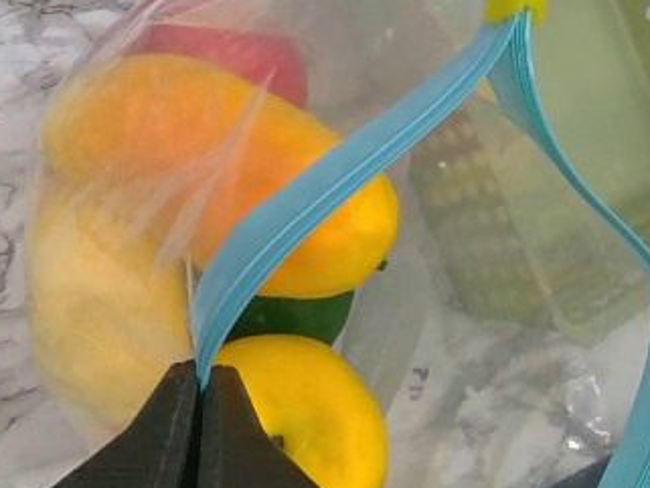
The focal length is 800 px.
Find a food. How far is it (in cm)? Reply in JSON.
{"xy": [312, 403], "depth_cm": 25.1}
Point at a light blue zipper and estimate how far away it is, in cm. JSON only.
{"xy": [322, 189], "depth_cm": 13.9}
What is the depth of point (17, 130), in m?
0.38
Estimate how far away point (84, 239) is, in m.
0.26
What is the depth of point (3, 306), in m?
0.37
